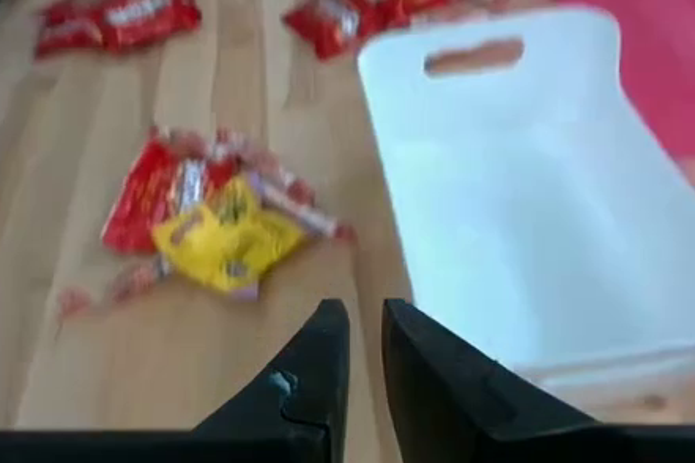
Is the white bin at x=576, y=266 neither right of the centre nor in the exact middle of the photo? Return JSON.
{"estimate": "no"}
To move the yellow candy packet at x=222, y=243 to the centre of the picture, should it be slid left or right? Return JSON.
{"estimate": "right"}
Is the yellow candy packet at x=222, y=243 closer to the left or right edge of the photo? Return JSON.
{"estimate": "left"}
